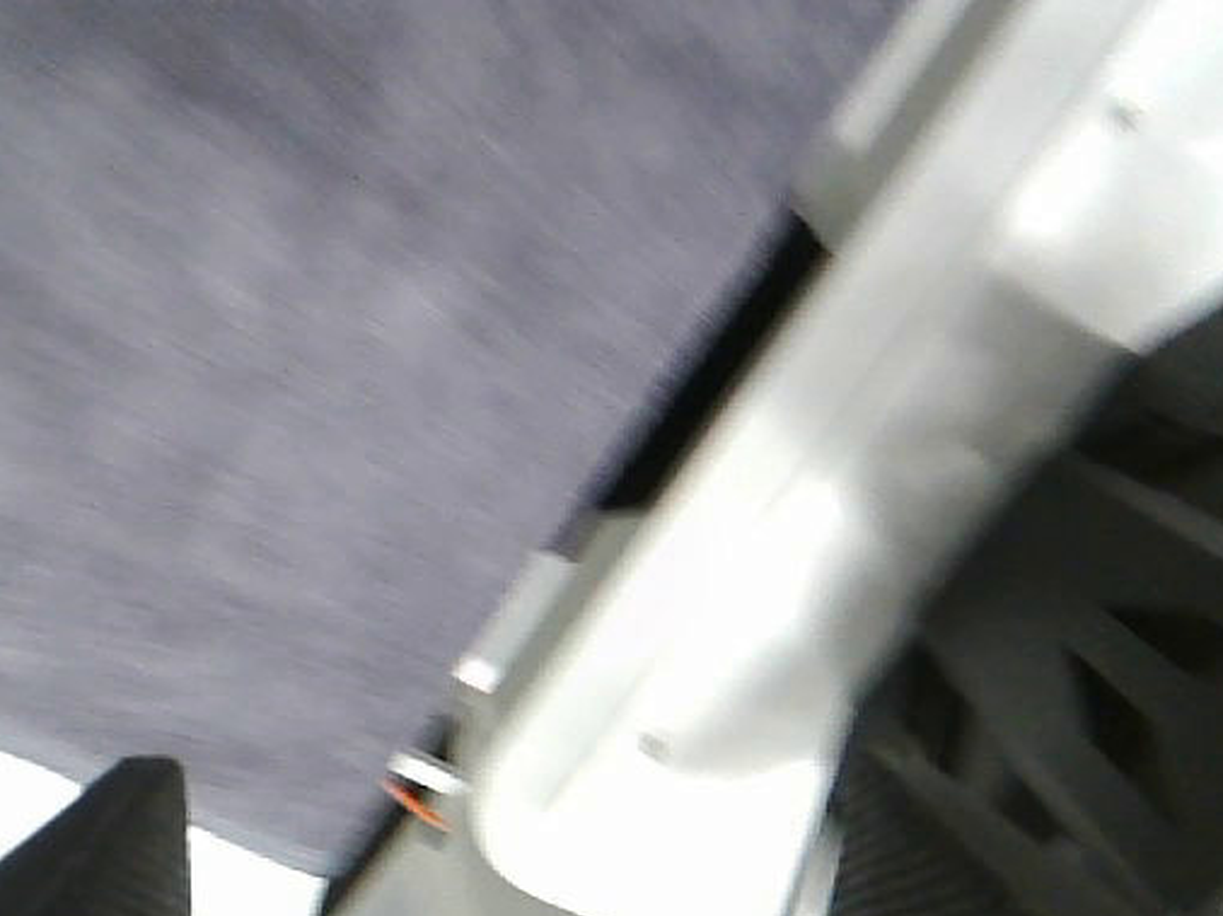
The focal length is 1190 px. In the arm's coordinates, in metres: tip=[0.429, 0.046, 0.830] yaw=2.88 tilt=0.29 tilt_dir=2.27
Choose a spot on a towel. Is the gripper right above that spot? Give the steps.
Towel: pixel (228, 366)
Spot straight below the gripper: (372, 433)
Gap right in the picture ≈ -0.022 m
Gap up in the picture ≈ 0.014 m
Picture right, in the arm's axes = (cos(yaw), sin(yaw)) = (cos(2.88), sin(2.88)) = (-0.966, 0.259)
Picture up, in the arm's axes = (-sin(yaw), cos(yaw)) = (-0.259, -0.966)
Move = gap right × picture right + gap up × picture up = -0.022 × (-0.966, 0.259) + 0.014 × (-0.259, -0.966) = (0.018, -0.019) m
Goal = tip + move = (0.429, 0.046) + (0.018, -0.019) = (0.447, 0.027) m
Length of the move = √(0.018² + (-0.019)²) = 0.026 m
Lined up (within 0.02 m)? 0.026 ≥ 0.02, so no
